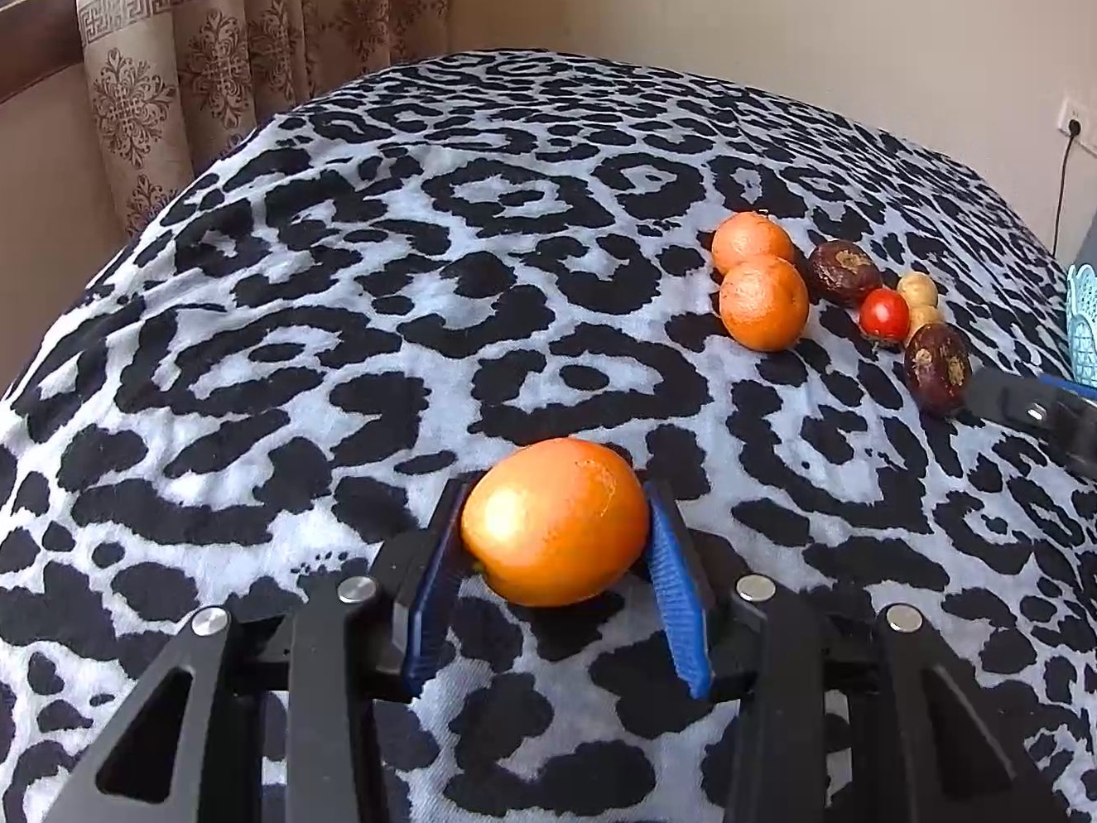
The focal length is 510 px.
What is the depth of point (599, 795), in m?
0.087
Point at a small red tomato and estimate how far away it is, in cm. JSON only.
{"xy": [885, 317], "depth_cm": 20.3}
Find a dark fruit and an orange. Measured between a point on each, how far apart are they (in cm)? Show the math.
Dark fruit: at (935, 362), depth ≈ 17.7 cm
Orange: at (554, 522), depth ≈ 9.7 cm
Offset in the image plane ≈ 16.9 cm
Depth offset = 17.7 − 9.7 = 8.0 cm
Total distance = √(offset in the image plane² + depth offset²) = √(16.9² + 8.0²) = 18.7 cm
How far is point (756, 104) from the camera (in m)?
0.452
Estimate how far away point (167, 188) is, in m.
0.429
